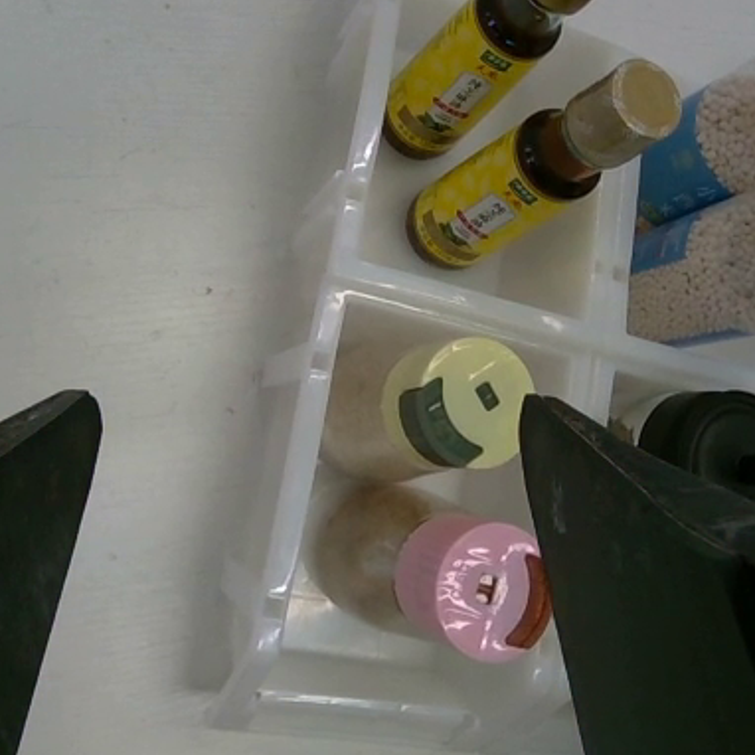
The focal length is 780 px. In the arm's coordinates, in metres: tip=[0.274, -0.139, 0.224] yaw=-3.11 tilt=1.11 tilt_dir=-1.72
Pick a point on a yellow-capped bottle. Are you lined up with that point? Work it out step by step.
Yellow-capped bottle: pixel (508, 24)
Where the gripper would land if lowered straight down: (162, 445)
Error right in the image ≈ 0.104 m
Error up in the image ≈ 0.153 m
Image right, in the arm's axes = (cos(yaw), sin(yaw)) = (cos(-3.11), sin(-3.11)) = (-1.000, -0.032)
Image up, in the arm's axes = (-sin(yaw), cos(yaw)) = (0.032, -1.000)
Move = error right × image right + error up × image up = 0.104 × (-1.000, -0.032) + 0.153 × (0.032, -1.000) = (-0.099, -0.156) m
Target = tip + move = (0.274, -0.139) + (-0.099, -0.156) = (0.175, -0.295) m
Distance to move = √((-0.099)² + (-0.156)²) = 0.185 m
Lined up (within 0.02 m)? 0.185 ≥ 0.02, so no
